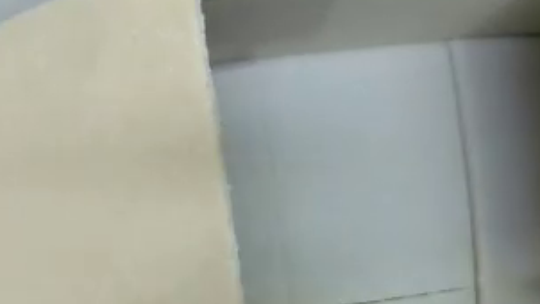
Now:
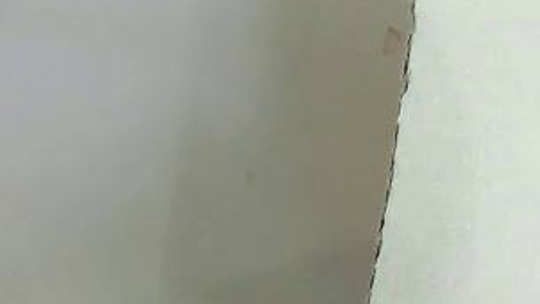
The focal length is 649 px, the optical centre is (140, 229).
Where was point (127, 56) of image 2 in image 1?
out of view
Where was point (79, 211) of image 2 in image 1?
out of view
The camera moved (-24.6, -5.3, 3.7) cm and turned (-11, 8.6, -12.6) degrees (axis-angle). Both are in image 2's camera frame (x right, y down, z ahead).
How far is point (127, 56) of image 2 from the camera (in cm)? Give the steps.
In image 1: out of view, so can't triangulate
Depth by eye ~ 26.2 cm
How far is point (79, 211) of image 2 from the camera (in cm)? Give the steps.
In image 1: out of view, so can't triangulate
Depth by eye ~ 27.7 cm
